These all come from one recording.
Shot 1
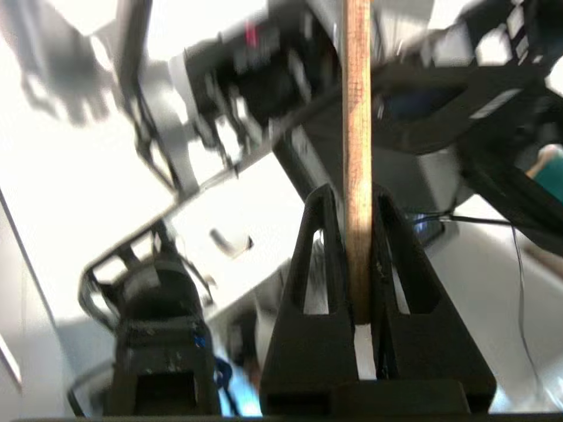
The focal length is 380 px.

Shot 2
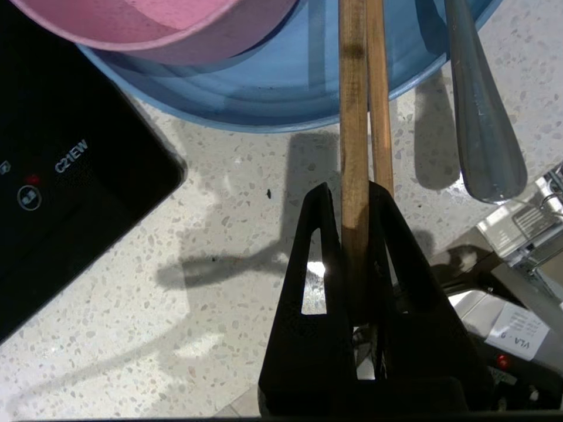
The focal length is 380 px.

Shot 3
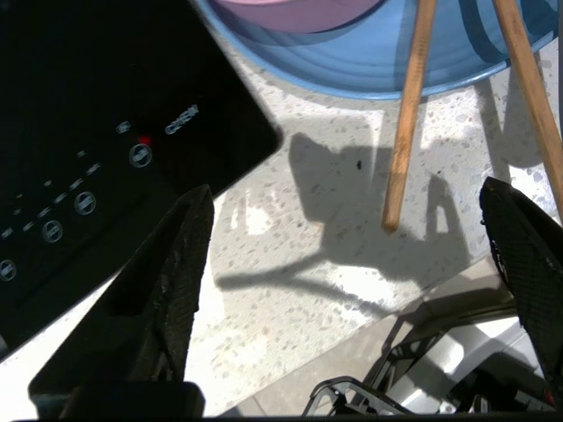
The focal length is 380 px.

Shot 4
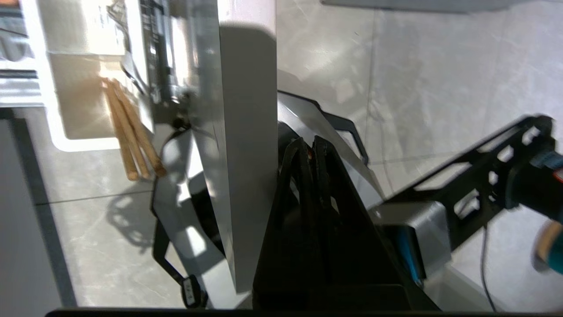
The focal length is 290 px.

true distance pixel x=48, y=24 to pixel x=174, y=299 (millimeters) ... 1050
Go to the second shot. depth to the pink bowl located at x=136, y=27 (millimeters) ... 162
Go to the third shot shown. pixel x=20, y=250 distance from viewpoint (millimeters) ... 249
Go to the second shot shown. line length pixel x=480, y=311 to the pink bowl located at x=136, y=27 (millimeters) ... 844
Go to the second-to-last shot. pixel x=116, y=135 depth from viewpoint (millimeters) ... 224
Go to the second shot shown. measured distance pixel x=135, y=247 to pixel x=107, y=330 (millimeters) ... 51
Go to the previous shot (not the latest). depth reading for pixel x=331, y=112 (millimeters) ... 192
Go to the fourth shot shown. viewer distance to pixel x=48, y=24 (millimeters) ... 245
